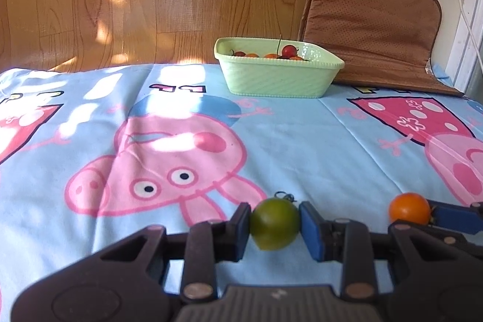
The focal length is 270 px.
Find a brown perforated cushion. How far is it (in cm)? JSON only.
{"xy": [377, 21], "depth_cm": 52.8}
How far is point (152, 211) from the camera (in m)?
0.17
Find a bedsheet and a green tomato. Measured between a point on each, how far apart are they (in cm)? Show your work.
Bedsheet: at (85, 158), depth ~ 19.9 cm
Green tomato: at (275, 222), depth ~ 13.7 cm
Difference in the image plane ~ 17.2 cm
Depth difference = 19.9 - 13.7 = 6.2 cm
Straight-line distance = sqrt(difference in the image plane**2 + depth difference**2) = sqrt(17.2**2 + 6.2**2) = 18.3 cm
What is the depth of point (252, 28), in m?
0.50
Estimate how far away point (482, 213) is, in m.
0.14
